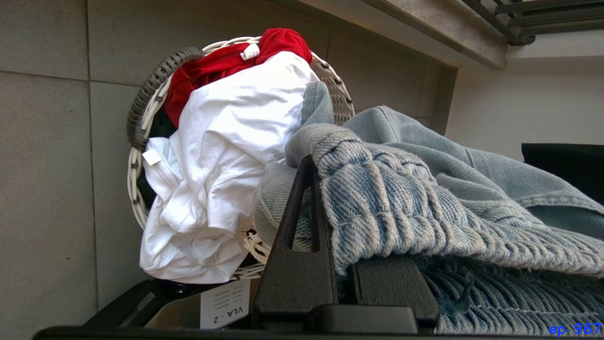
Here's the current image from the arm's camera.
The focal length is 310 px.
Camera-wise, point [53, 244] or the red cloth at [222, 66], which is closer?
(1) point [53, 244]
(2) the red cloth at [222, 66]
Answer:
2
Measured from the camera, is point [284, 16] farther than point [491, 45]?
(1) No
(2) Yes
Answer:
1
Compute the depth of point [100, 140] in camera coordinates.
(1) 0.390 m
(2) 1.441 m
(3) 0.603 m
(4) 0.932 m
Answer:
3
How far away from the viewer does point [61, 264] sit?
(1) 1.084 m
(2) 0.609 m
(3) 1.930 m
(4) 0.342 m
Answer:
2
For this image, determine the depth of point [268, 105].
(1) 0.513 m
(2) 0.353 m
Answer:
2
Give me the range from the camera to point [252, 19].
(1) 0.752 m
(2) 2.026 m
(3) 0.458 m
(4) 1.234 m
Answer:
1
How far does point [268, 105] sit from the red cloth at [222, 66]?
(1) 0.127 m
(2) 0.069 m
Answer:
2
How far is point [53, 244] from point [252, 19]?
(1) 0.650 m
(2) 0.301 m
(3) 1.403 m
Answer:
1
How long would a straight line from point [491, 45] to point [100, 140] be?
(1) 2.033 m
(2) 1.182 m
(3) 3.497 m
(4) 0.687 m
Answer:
2
